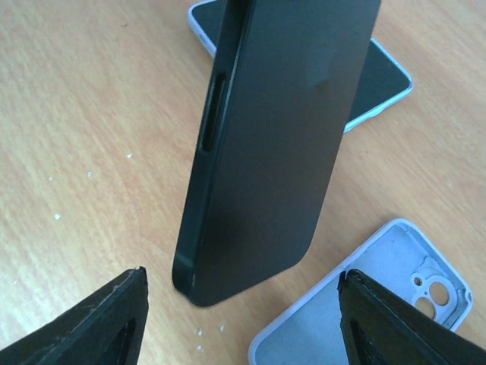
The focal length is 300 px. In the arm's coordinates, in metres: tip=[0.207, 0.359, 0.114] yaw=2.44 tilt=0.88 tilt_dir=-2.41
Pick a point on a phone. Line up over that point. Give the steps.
Phone: pixel (385, 83)
Where the gripper would land: (242, 286)
Offset right in the image ~ 0.142 m
Offset up in the image ~ 0.179 m
Image right, in the arm's axes = (cos(yaw), sin(yaw)) = (cos(2.44), sin(2.44)) = (-0.764, 0.645)
Image up, in the arm's axes = (-sin(yaw), cos(yaw)) = (-0.645, -0.764)
Move = offset right * image right + offset up * image up = 0.142 * (-0.764, 0.645) + 0.179 * (-0.645, -0.764) = (-0.224, -0.045) m
Target = tip + move = (0.207, 0.359) + (-0.224, -0.045) = (-0.017, 0.314) m
Distance to move = sqrt((-0.224)**2 + (-0.045)**2) = 0.228 m
Lined up before the move (within 0.02 m)? 0.228 >= 0.02, so no
